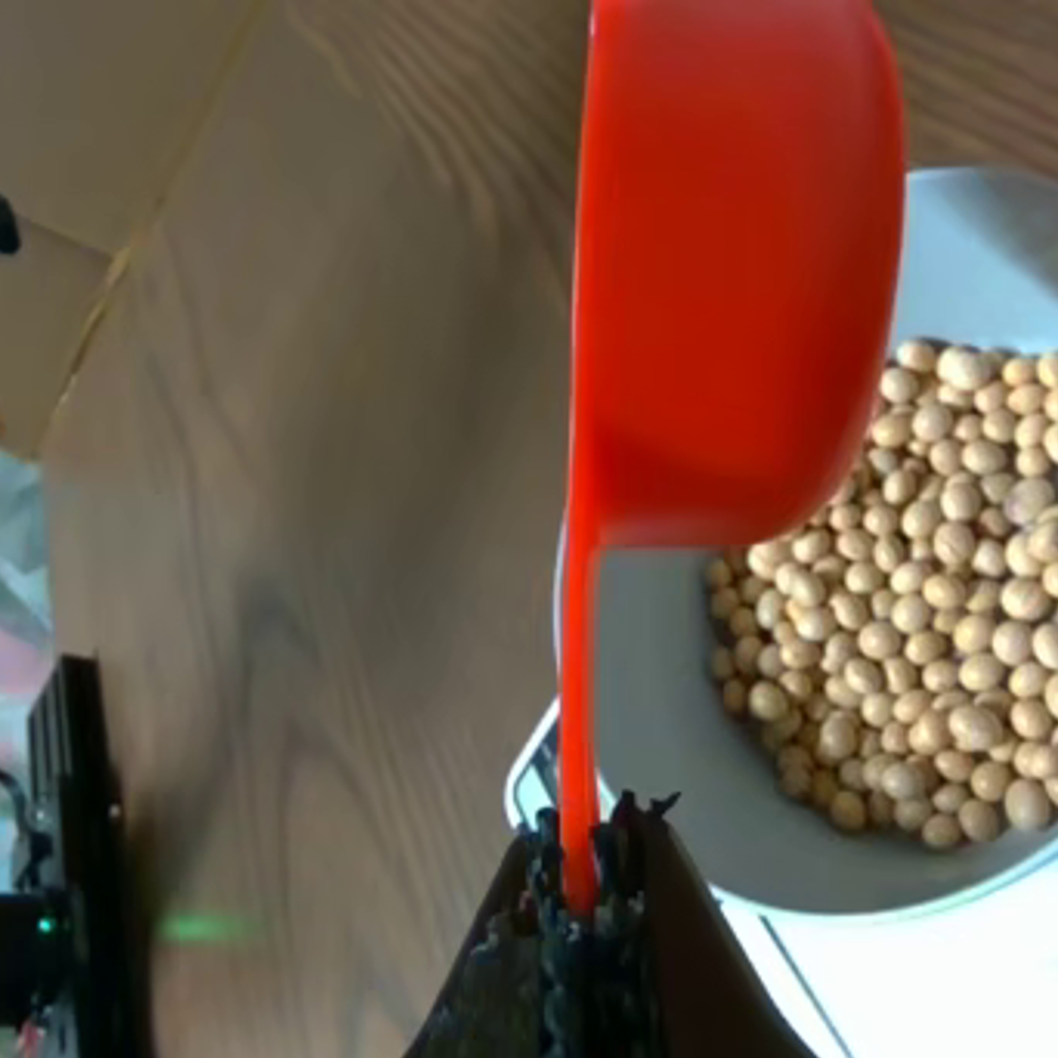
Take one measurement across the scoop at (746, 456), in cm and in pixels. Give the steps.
Physical size ~ 2.8 cm
Edge pixels: (574, 451), (850, 460)
Size in the image = sqrt((850 - 574)**2 + (460 - 451)**2) = 276 px
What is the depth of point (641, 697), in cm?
19.7
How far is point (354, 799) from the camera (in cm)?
39.0
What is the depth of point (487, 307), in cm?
41.5
